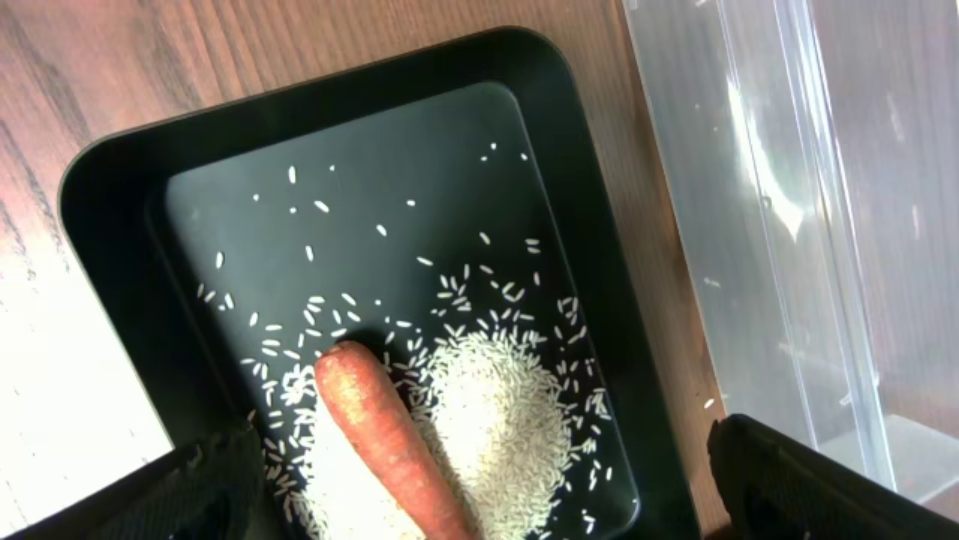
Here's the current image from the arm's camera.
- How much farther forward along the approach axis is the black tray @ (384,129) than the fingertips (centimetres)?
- 14.9 cm ahead.
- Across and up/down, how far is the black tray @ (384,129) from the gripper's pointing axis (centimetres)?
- It's 4.3 cm to the left and 3.3 cm up.
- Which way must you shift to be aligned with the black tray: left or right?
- Left!
